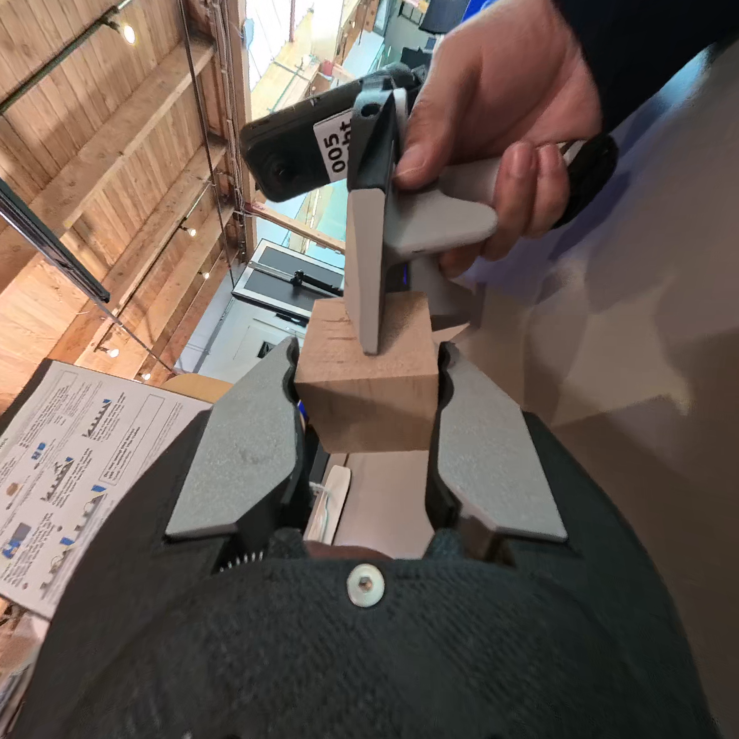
(1) The point at column 75, row 433 is how far from the point at column 658, row 122, in cm?
Solution: 68.8 centimetres.
(2) Which is farther away in this picture, the point at column 81, row 219 or the point at column 658, row 122?
Solution: The point at column 81, row 219.
(3) Find the distance between the point at column 256, row 511 and the camera. (Unit: cm)
Solution: 6.5 centimetres.
(4) Tell me by how much the point at column 28, row 405 is farther from the camera than the point at column 648, row 421. (Unit: cm)
Solution: 37.4 centimetres.
